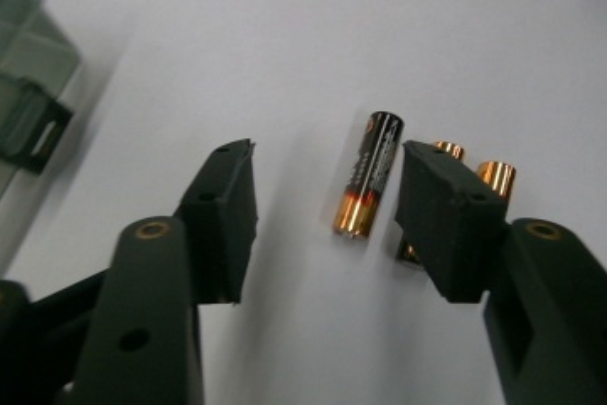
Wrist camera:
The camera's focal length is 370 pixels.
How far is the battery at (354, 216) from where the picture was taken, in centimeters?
About 13.5 centimeters
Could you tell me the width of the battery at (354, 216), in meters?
About 0.013 meters
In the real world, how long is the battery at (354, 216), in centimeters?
About 5.0 centimeters
